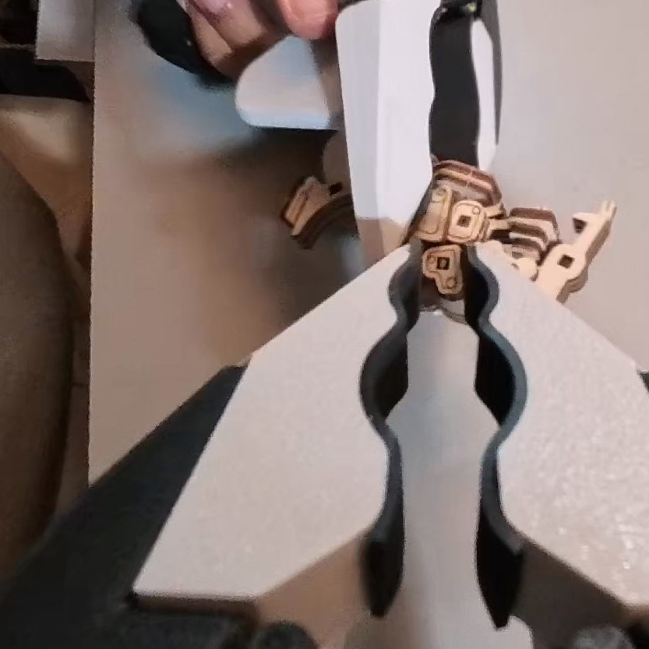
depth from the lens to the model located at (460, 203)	6.1 inches
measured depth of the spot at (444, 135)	7.5 inches
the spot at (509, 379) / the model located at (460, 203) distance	2.8 inches
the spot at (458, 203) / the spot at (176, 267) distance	4.1 inches
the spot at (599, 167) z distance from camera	9.6 inches
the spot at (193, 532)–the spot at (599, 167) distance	9.1 inches
